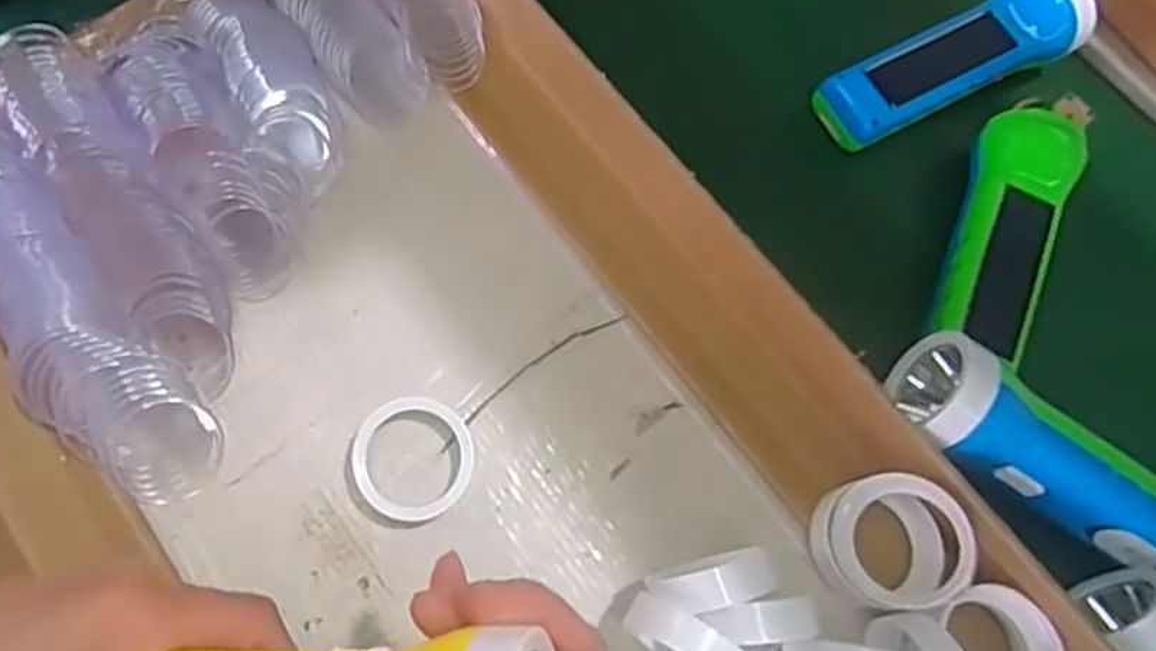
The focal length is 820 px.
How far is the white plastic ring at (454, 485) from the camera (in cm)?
36.7
